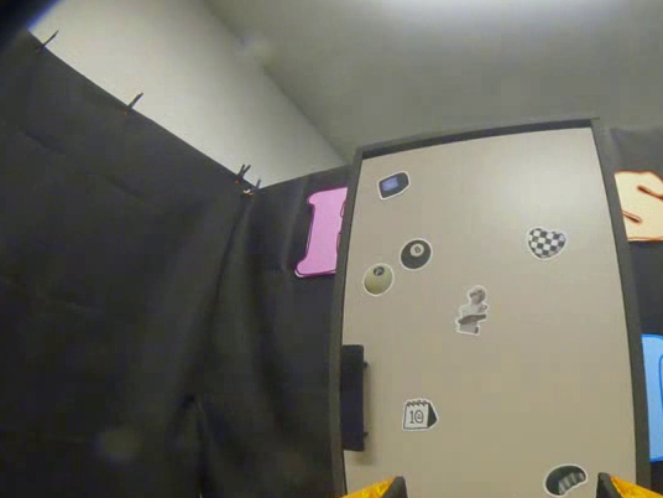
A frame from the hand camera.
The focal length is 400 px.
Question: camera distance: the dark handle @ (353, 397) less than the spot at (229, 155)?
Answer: yes

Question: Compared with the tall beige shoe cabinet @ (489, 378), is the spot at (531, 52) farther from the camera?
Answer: yes

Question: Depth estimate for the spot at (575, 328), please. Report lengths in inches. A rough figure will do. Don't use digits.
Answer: fourteen inches

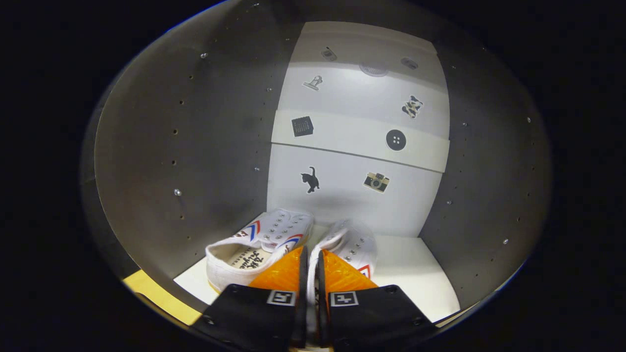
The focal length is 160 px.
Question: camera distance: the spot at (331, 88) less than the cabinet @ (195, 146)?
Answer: no

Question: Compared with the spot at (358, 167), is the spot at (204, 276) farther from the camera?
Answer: no

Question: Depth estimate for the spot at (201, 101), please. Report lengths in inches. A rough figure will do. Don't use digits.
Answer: five inches

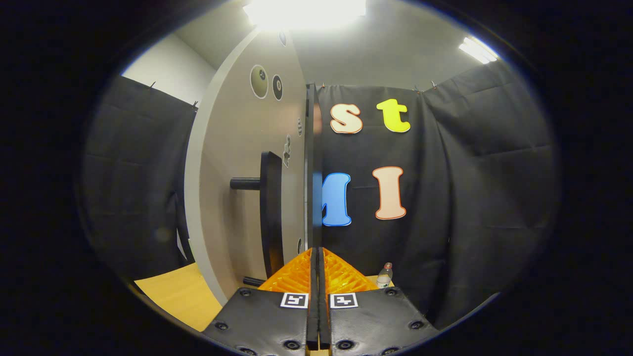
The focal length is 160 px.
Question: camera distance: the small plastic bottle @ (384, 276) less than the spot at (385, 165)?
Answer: yes

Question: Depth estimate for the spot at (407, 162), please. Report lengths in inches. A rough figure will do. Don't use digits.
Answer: thirty-one inches

